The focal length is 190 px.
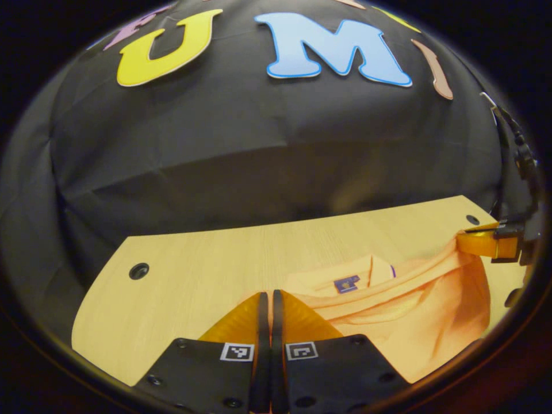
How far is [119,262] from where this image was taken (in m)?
0.296

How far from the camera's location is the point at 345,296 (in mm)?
201

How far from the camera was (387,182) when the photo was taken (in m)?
0.410

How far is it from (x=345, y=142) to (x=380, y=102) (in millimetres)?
152

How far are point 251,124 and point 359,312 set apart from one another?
0.409 meters

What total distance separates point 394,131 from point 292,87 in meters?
0.258

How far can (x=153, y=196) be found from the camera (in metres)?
0.402

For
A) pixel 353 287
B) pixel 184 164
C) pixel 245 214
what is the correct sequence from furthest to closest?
pixel 245 214 > pixel 184 164 > pixel 353 287

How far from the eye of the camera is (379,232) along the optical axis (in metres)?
0.322

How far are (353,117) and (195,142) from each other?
0.355 metres

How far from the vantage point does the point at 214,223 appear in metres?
0.442

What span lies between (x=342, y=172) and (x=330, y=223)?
0.452 ft

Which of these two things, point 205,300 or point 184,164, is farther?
point 184,164

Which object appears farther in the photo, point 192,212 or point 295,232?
point 192,212

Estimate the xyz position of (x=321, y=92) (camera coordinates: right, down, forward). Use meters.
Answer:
(0.098, -0.276, 0.313)

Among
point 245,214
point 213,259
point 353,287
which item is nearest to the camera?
point 353,287

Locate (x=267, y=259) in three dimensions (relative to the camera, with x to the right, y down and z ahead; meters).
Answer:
(-0.015, 0.100, 0.299)

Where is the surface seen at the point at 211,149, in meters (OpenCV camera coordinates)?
(-0.136, -0.141, 0.358)

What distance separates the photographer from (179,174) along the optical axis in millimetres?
379

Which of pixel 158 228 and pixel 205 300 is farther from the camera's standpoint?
pixel 158 228

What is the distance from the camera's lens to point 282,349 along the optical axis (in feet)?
0.214

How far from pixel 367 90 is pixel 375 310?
472 millimetres

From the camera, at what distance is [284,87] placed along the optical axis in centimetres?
30.7
